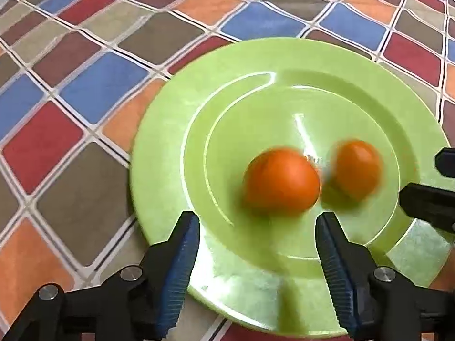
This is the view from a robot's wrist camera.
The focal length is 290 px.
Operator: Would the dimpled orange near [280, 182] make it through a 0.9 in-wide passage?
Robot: no
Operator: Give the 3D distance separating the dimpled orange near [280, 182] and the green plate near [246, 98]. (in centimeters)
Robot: approx 9 cm
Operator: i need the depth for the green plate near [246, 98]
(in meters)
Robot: 0.21 m, roughly.
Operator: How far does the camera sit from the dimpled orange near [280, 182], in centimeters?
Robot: 14 cm or so.
